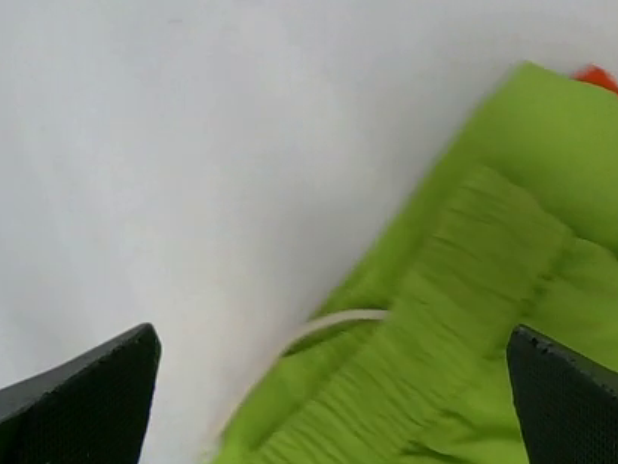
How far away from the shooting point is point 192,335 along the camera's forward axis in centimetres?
41.2

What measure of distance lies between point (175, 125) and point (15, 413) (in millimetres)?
355

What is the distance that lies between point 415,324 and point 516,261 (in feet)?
0.184

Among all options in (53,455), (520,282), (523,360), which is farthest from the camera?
(520,282)

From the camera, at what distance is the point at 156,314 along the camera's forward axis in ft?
1.400

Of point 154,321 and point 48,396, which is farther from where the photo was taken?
point 154,321

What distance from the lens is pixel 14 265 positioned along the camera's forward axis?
501mm

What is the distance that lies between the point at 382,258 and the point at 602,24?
16.2 cm

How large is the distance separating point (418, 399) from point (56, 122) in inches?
14.30

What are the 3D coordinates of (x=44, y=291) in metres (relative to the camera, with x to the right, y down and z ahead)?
(-0.214, 0.049, 0.482)

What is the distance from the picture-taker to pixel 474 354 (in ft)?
0.875

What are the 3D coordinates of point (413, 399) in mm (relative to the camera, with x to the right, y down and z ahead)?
(50, 81, 278)

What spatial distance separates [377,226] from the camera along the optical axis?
34.8cm

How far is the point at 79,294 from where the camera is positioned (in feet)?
1.521

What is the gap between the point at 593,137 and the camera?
0.890ft

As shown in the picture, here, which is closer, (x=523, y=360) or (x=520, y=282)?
(x=523, y=360)

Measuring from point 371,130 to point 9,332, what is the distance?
35.8 centimetres

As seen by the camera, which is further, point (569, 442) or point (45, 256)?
point (45, 256)

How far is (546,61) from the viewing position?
12.02 inches

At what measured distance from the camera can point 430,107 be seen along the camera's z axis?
0.335 metres

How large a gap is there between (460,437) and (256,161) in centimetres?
21.3

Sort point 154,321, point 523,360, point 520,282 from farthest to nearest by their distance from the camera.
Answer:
point 154,321 > point 520,282 > point 523,360

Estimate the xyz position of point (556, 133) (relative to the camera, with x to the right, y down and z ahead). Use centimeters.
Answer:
(11.9, -4.7, 28.0)
